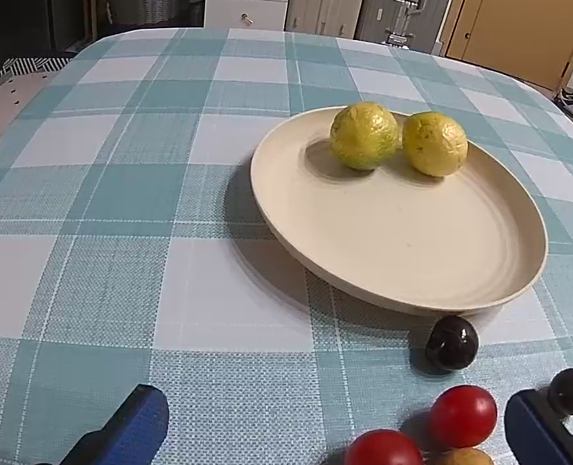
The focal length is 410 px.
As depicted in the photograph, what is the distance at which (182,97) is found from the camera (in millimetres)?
357

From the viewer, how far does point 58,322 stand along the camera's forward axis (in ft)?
0.59

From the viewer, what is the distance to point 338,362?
0.18 m

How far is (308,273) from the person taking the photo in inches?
8.64

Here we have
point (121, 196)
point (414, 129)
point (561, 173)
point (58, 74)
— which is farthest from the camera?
point (58, 74)

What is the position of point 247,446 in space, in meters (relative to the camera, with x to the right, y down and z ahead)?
(-0.018, 0.087, 0.149)

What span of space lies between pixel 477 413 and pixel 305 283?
0.364ft

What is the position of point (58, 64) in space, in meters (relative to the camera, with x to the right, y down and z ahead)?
(-1.054, -0.780, 1.519)

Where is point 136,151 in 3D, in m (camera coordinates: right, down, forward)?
(-0.114, -0.062, 0.288)

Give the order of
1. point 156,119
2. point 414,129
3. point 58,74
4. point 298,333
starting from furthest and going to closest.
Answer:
1. point 58,74
2. point 156,119
3. point 414,129
4. point 298,333

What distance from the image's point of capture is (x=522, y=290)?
187 mm

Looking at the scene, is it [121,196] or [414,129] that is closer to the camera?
[121,196]

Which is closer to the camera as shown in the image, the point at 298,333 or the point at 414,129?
the point at 298,333

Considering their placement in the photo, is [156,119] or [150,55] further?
[150,55]

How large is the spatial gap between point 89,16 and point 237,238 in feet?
6.41

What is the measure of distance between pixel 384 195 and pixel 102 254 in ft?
0.60

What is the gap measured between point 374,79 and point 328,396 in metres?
0.38

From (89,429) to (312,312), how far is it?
0.402ft

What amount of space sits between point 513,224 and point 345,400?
182 mm

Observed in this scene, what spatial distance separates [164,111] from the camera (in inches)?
13.13

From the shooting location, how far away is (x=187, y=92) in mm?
365

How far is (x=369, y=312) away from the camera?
20.4cm

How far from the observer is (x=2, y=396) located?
14.6cm
